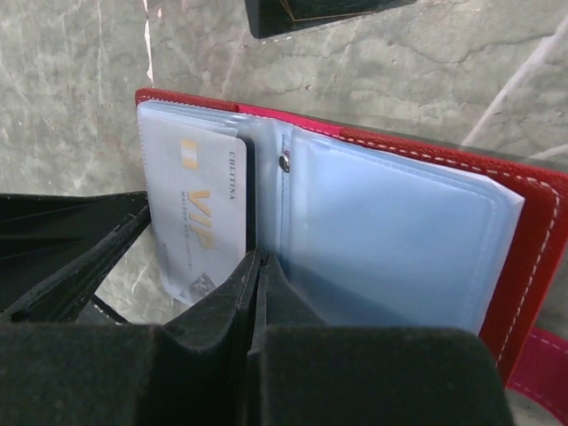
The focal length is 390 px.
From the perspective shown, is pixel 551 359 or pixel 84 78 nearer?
pixel 551 359

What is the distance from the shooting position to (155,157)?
0.156m

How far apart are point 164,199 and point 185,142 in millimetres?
33

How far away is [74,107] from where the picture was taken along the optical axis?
0.207 m

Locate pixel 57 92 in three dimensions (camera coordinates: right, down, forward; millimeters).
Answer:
(-128, -68, 212)

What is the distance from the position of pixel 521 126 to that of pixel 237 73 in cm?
8.8

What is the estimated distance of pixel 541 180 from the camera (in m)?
0.087

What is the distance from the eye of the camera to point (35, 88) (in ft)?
0.742

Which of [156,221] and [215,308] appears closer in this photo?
[215,308]

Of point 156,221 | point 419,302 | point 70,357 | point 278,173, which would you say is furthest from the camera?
point 156,221

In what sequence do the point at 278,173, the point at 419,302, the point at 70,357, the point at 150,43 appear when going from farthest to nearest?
the point at 150,43 → the point at 278,173 → the point at 419,302 → the point at 70,357

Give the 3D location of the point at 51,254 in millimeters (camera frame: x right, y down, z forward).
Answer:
(-95, 17, 154)

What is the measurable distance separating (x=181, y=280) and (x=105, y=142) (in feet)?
0.283

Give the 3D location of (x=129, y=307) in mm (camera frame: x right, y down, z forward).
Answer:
(-104, 63, 255)

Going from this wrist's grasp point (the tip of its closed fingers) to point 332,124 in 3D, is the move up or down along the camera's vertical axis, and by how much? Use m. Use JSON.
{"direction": "up", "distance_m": 0.044}

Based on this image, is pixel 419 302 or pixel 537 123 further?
pixel 419 302

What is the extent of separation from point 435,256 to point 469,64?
48 mm

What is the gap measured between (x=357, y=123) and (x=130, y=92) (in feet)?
0.370

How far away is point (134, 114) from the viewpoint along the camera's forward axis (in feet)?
0.579

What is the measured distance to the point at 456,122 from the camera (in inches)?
3.86

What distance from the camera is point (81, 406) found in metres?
0.029

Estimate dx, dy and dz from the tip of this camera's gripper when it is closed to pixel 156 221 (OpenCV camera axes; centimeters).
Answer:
(-4.9, -1.4, 2.5)

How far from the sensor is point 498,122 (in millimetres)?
93

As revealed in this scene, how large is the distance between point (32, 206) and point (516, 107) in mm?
181

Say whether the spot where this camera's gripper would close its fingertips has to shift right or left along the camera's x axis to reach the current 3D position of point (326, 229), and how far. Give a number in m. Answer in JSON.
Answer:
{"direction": "right", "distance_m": 0.022}

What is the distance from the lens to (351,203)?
112mm

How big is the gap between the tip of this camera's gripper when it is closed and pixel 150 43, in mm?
98
